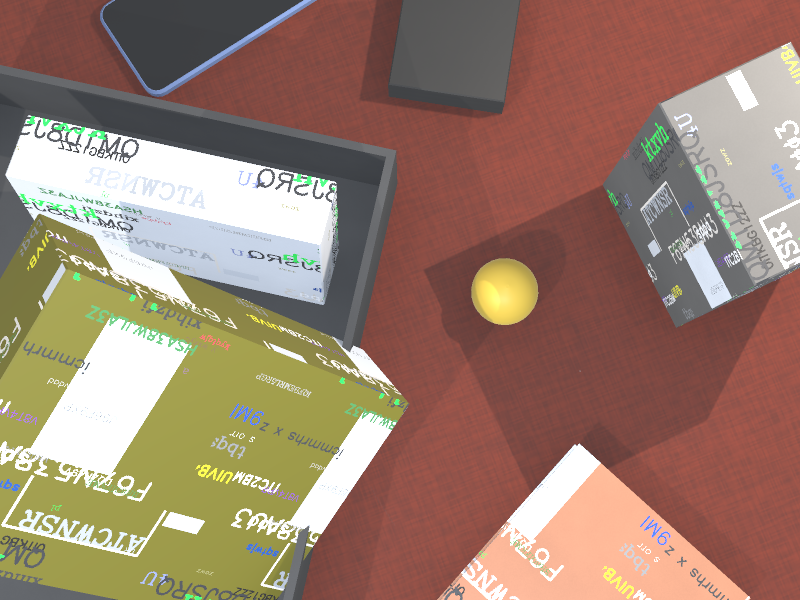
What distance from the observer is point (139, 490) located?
554mm

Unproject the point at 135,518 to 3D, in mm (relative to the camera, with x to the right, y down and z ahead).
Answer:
(-128, 106, 561)

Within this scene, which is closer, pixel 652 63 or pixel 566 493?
pixel 566 493

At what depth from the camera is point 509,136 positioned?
72.4 centimetres

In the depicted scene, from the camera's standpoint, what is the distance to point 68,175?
0.62 metres

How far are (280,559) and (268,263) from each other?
16.3 centimetres

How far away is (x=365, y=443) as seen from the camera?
0.61 m

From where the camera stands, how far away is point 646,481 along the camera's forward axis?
0.69 metres

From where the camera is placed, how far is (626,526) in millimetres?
670

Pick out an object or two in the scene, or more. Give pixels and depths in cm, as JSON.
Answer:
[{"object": "ball", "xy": [504, 291], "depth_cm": 67.0}]

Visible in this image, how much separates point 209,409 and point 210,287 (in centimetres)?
6.7

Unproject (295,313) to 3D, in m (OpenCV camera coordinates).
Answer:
(-0.064, 0.008, 0.706)

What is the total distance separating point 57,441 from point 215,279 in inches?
7.82

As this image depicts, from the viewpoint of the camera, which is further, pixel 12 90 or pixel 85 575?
pixel 12 90

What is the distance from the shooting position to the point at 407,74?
0.70 metres

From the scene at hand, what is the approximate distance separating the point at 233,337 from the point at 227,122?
0.16 metres

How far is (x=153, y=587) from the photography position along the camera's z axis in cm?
58.7
